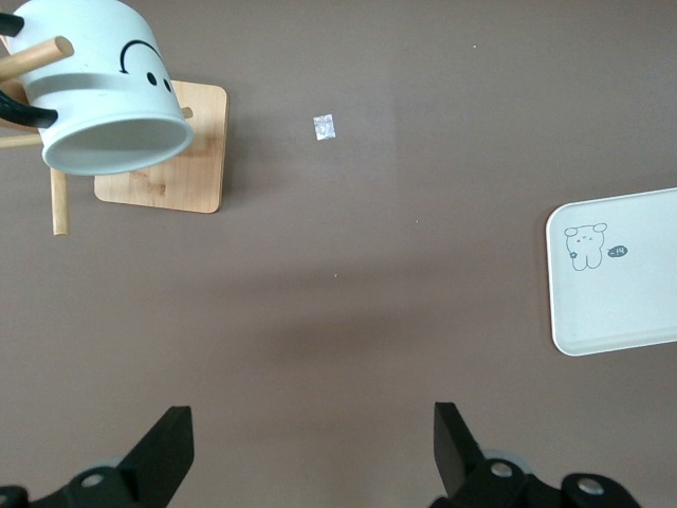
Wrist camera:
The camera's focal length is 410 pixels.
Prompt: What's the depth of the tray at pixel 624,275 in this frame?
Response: 575 millimetres

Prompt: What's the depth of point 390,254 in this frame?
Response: 563 millimetres

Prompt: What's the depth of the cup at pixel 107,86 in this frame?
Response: 234 millimetres

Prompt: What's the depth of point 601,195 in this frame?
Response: 556 millimetres

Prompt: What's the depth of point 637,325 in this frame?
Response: 587 millimetres

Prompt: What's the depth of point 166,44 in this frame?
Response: 514 millimetres

